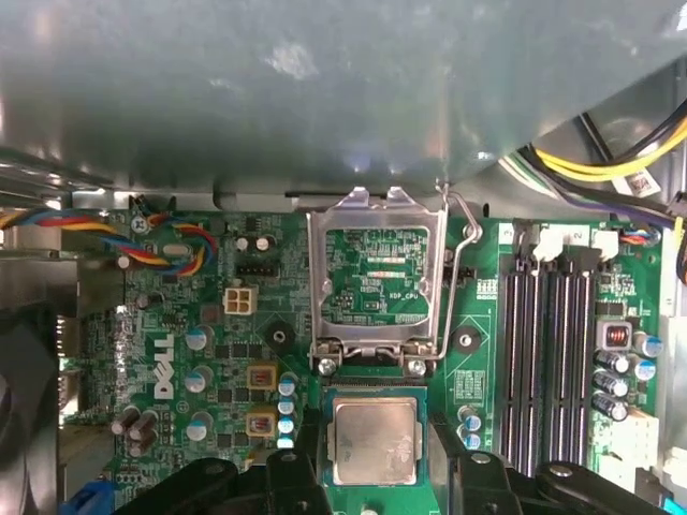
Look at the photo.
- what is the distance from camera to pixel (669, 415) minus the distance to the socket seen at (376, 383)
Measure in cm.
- 2.9 cm
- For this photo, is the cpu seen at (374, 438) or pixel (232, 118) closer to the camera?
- pixel (232, 118)
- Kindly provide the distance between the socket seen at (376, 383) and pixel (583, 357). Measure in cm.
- 8.4 cm
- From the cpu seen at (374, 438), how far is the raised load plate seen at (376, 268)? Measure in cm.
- 6.3 cm
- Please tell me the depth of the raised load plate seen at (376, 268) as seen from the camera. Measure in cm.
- 16.9 cm
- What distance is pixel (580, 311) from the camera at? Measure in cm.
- 16.6 cm
